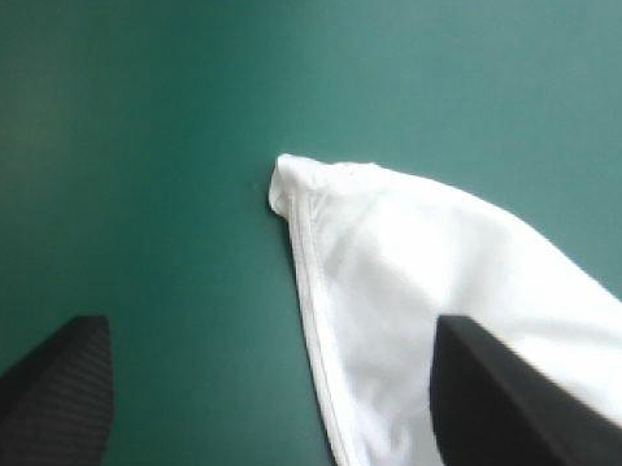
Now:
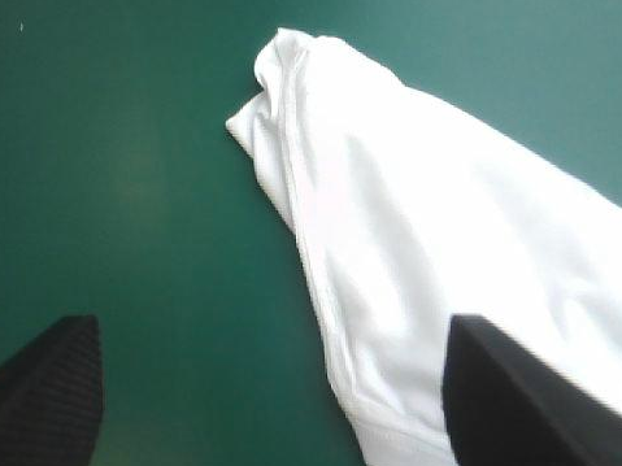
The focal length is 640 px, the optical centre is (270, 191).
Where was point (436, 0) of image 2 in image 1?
[402, 20]
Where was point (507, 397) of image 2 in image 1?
on the gripper
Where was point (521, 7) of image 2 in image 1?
[483, 49]
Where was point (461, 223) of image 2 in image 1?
[386, 257]
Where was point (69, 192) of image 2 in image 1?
out of view
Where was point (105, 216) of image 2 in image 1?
out of view
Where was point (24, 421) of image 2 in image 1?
on the gripper
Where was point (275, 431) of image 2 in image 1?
[134, 451]
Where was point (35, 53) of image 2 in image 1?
out of view
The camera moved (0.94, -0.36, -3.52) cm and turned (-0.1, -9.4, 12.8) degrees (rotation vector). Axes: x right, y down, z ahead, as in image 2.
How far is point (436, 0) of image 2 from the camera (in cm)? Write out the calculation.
Same point in image 1: (402, 20)
Lens distortion: small
With the camera's turn undone = (402, 20) rotated by (0.1, 9.4, -12.8) degrees = (471, -27)
Parallax in x = 471 - 436 = 35 px
Pixels from centre = 471 - 270 = 201 px
Depth = (focal length · move right - pixels from centre · move ahead) / parallax = (640 · 0.94 - 201 · (-3.52)) / 35 = (601.6 - (-707.52)) / 35 = 1309.12 / 35 = 37.4 cm
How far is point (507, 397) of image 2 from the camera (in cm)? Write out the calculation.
Same point in image 1: it moves with the camera, so can't triangulate
Estimated depth ≈ 9.2 cm
